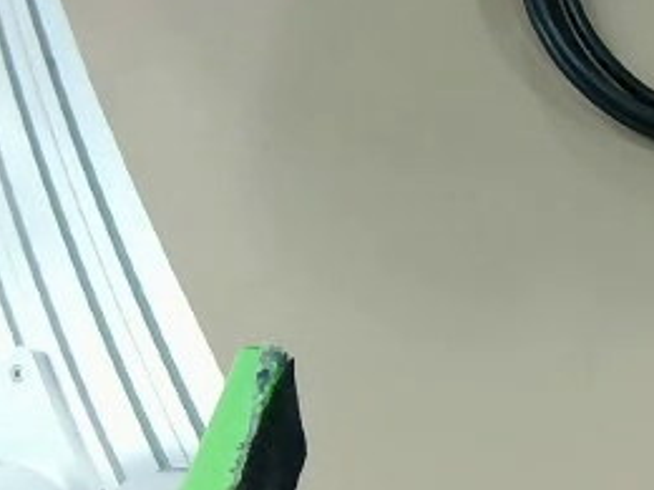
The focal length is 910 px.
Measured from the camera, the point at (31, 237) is 57 cm away.
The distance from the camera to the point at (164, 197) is 39 cm.
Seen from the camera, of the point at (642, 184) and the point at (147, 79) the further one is the point at (147, 79).
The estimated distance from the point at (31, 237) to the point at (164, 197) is 22 cm.
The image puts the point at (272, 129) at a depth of 38 cm.
